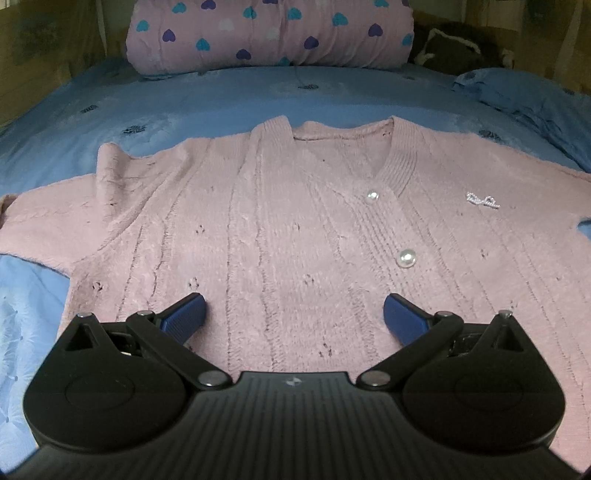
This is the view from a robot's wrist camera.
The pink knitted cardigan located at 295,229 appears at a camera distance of 20 centimeters.
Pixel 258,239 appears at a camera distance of 19 centimeters.
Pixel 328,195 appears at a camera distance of 22 centimeters.
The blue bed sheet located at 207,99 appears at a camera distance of 46 centimeters.
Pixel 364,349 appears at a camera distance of 13 centimeters.
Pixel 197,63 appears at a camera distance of 65 centimeters.
